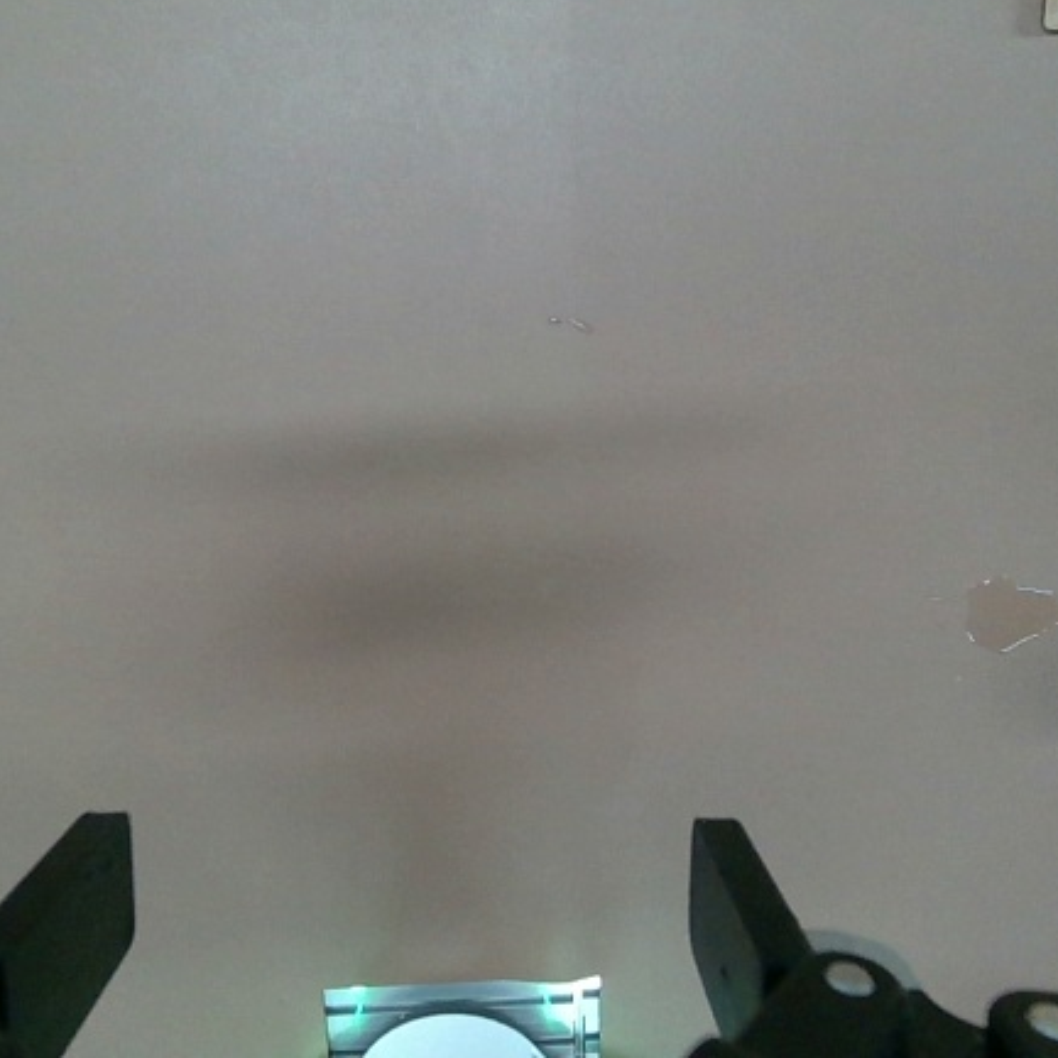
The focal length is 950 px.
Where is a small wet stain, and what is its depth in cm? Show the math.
Location: (1010, 615)
Opposite edges: (965, 629), (1051, 593)
Size in the image = sqrt((1051 - 965)^2 + (629 - 593)^2) = 93 px
True size ≈ 5.7 cm
Distance = focal length * true size / size in the image = 950 * 5.7 / 93 = 58.2 cm
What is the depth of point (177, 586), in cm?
58.1
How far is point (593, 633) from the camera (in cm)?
59.3
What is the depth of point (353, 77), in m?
0.505
